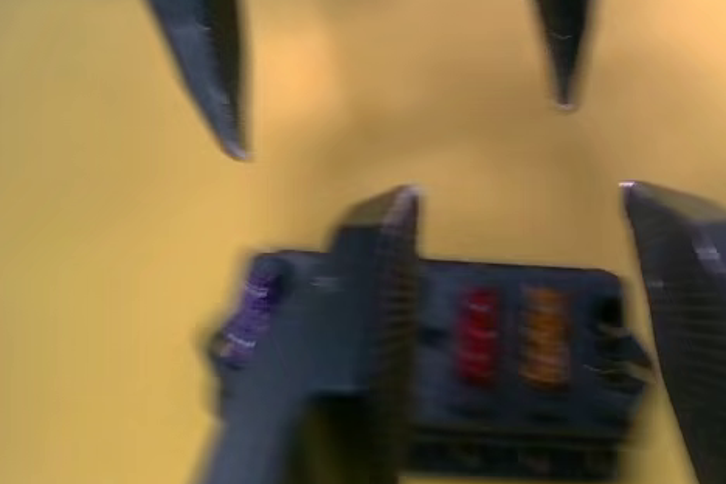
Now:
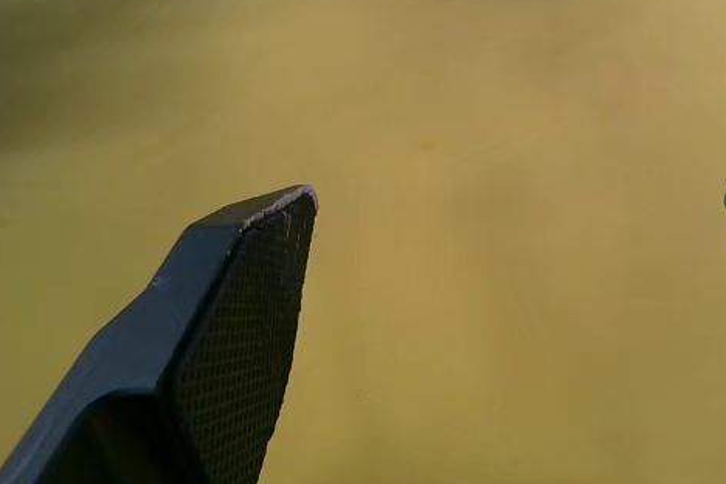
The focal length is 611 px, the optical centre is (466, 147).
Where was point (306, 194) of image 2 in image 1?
on the gripper
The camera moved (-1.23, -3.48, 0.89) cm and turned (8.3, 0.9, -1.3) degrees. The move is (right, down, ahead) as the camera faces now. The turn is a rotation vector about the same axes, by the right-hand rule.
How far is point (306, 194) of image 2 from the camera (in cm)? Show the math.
In image 1: it moves with the camera, so can't triangulate
Depth ≈ 10.2 cm
